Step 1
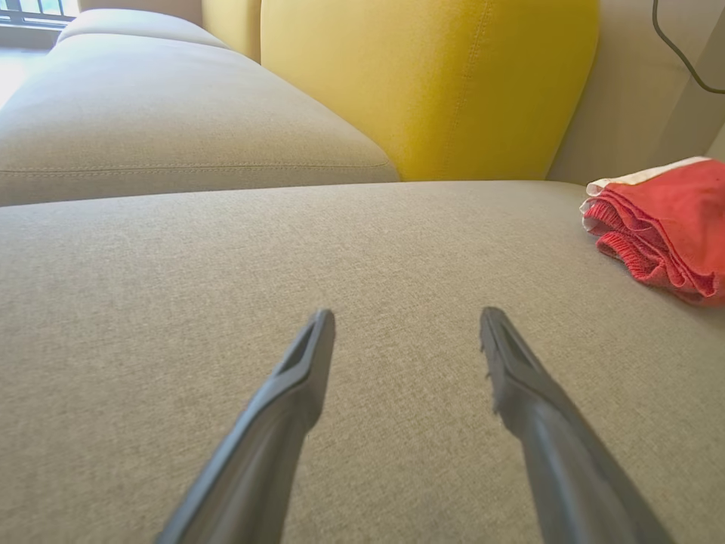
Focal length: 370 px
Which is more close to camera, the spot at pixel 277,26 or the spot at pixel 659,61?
The spot at pixel 659,61.
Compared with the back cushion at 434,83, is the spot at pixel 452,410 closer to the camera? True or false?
True.
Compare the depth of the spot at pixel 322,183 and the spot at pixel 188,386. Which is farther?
The spot at pixel 322,183.
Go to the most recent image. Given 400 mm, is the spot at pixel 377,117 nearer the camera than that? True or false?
False.
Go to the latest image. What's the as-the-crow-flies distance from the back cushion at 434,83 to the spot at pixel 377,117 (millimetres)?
158 mm.
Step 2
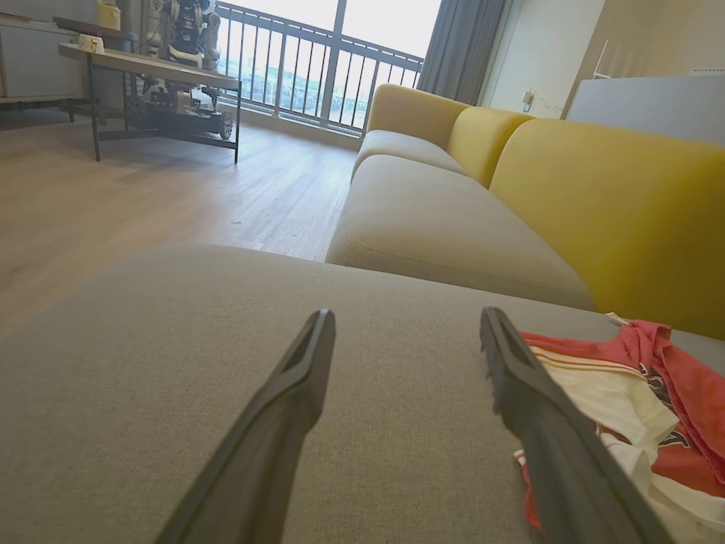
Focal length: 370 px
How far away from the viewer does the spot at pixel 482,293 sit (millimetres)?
512 mm.
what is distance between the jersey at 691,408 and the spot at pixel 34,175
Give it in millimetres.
2098 mm.
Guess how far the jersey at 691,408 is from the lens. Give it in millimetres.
315 mm.
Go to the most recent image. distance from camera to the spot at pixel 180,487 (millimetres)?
213 mm.
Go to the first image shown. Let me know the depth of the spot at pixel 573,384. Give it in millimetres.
195 mm.
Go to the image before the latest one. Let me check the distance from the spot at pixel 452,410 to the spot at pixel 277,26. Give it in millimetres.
1329 mm.
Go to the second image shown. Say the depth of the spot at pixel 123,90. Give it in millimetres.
2450 mm.
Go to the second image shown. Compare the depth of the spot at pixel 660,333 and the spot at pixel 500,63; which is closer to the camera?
The spot at pixel 660,333.
